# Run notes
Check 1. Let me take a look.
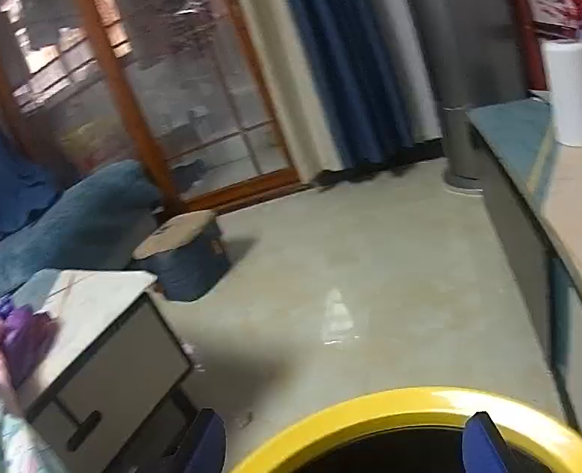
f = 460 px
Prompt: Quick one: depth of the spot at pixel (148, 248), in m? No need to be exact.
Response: 1.7 m.

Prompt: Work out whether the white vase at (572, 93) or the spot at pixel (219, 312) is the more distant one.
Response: The spot at pixel (219, 312) is more distant.

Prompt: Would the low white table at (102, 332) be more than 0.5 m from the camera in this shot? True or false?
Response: true

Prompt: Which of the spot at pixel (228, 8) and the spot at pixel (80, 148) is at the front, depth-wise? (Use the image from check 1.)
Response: The spot at pixel (228, 8) is nearer.

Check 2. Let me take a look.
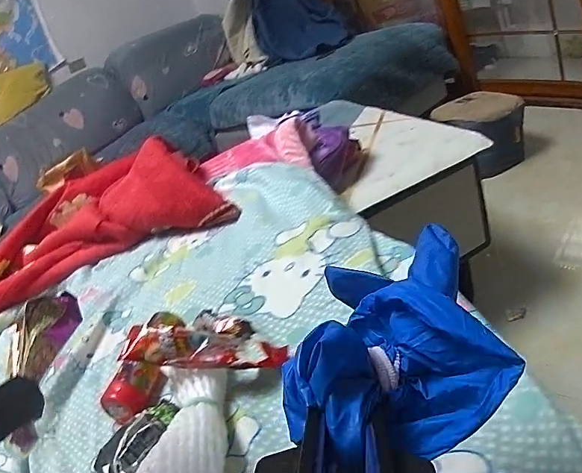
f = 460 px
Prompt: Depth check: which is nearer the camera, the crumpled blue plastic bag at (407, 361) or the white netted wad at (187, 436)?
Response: The crumpled blue plastic bag is closest.

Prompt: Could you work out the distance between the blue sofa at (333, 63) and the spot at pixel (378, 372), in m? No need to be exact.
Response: ~1.9 m

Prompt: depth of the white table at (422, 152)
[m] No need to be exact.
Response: That's 0.9 m.

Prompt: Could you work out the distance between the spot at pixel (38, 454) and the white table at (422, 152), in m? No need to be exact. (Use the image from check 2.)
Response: About 0.8 m.

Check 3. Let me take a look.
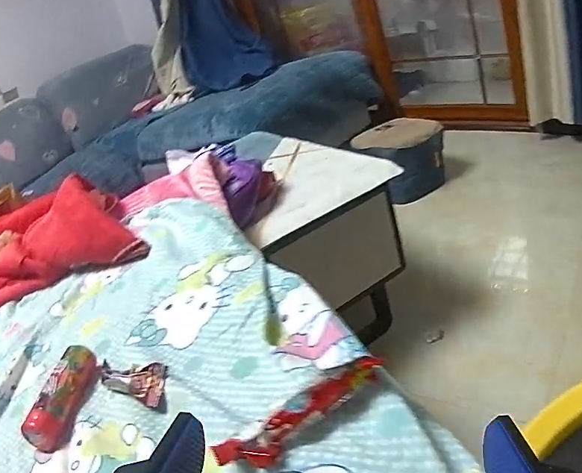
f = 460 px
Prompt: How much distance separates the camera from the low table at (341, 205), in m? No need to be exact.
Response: Estimated at 0.8 m.

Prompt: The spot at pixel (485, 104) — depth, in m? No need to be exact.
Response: Its depth is about 2.1 m.

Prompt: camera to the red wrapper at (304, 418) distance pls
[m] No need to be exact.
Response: Somewhere near 0.2 m.

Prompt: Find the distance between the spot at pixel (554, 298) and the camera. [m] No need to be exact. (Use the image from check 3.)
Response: Its depth is about 1.0 m.

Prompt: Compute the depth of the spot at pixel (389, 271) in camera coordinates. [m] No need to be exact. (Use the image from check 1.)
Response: 1.4 m from the camera.

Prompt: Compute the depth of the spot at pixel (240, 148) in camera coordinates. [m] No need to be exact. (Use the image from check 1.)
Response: Around 2.5 m.

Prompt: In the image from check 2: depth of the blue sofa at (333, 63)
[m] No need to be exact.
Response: It's 1.8 m away.

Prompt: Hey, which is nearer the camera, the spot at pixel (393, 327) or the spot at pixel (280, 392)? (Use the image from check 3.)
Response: I'd say the spot at pixel (280, 392).

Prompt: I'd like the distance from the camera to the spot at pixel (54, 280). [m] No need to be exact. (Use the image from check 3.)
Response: About 0.6 m from the camera.

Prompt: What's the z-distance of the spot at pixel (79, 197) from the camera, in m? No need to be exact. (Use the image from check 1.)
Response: I'd estimate 2.0 m.

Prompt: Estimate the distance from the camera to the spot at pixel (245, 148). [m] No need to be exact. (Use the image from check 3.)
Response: The camera is 1.3 m from the spot at pixel (245, 148).

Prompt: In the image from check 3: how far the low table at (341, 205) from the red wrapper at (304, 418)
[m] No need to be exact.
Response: My estimate is 0.6 m.

